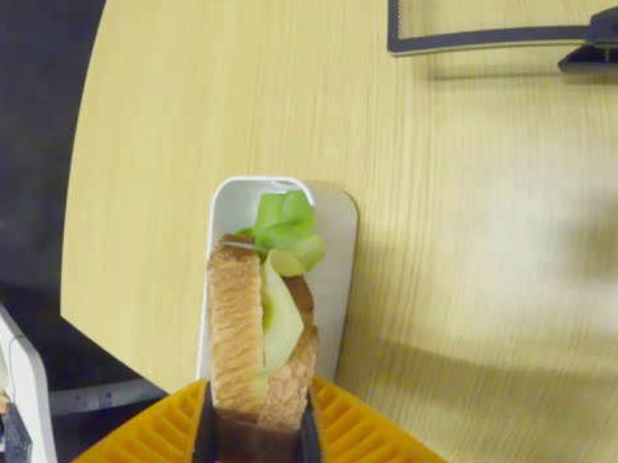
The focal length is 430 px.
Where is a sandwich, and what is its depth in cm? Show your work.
Pixel: (253, 338)
Edges: (210, 348), (317, 348)
Size in the image = 317 - 210 = 107 px
Real size ~ 3.1 cm
Depth = focal length * real size / size in the image = 430 * 3.1 / 107 = 12.5 cm
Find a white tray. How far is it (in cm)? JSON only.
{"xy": [236, 194], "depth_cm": 22.7}
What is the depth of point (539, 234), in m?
0.154
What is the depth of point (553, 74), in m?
0.150
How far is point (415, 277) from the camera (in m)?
0.191
